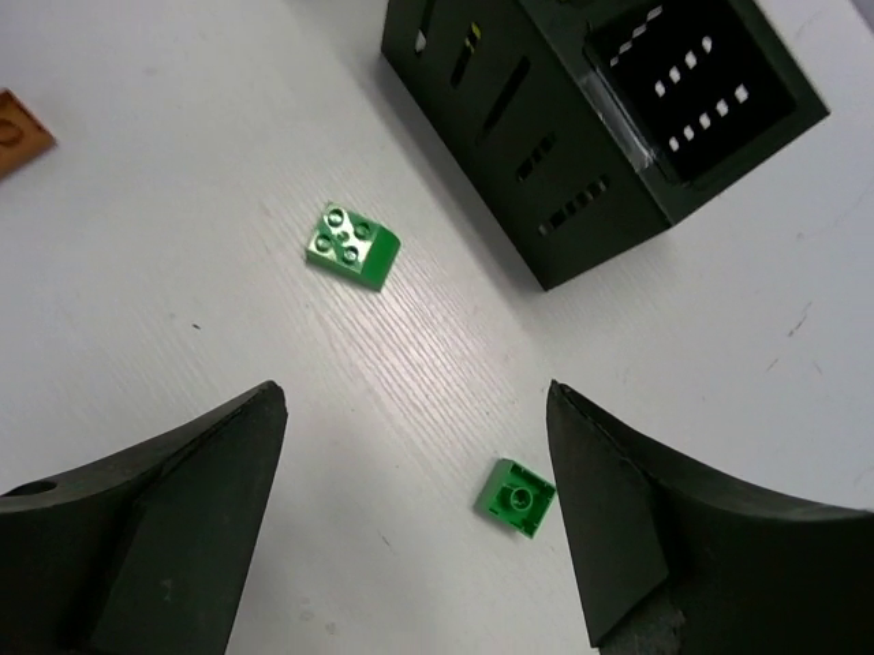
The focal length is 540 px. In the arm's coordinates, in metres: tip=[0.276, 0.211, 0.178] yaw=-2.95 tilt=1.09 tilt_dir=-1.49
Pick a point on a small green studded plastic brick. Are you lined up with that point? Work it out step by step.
Small green studded plastic brick: pixel (350, 244)
Where the gripper would land if lowered vertically: (363, 417)
Error right in the image ≈ -0.013 m
Error up in the image ≈ 0.094 m
Image right, in the arm's axes = (cos(yaw), sin(yaw)) = (cos(-2.95), sin(-2.95)) = (-0.982, -0.190)
Image up, in the arm's axes = (-sin(yaw), cos(yaw)) = (0.190, -0.982)
Move = error right × image right + error up × image up = -0.013 × (-0.982, -0.190) + 0.094 × (0.190, -0.982) = (0.031, -0.090) m
Target = tip + move = (0.276, 0.211) + (0.031, -0.090) = (0.307, 0.121) m
Distance to move = √(0.031² + (-0.090)²) = 0.095 m
Lined up (within 0.02 m)? 0.095 ≥ 0.02, so no
